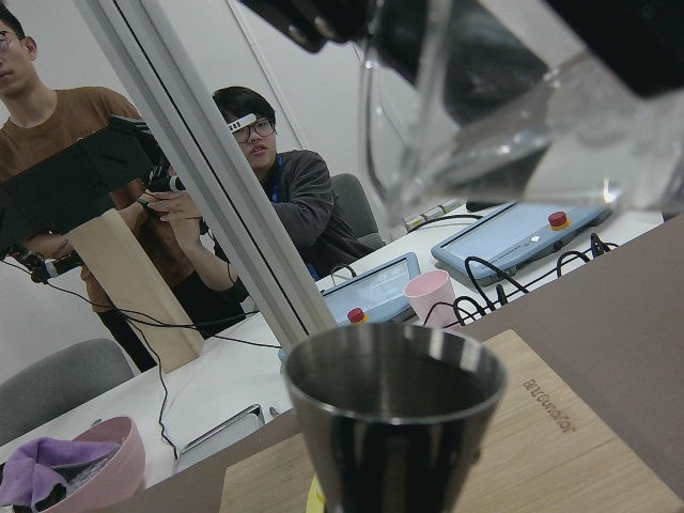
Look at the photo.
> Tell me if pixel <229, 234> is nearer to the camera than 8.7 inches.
no
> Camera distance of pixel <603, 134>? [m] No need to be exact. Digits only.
0.15
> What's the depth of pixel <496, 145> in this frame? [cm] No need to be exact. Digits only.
17
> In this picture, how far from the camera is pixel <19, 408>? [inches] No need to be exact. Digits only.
52
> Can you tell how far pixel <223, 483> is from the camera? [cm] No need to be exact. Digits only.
50
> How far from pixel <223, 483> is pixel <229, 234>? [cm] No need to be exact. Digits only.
25
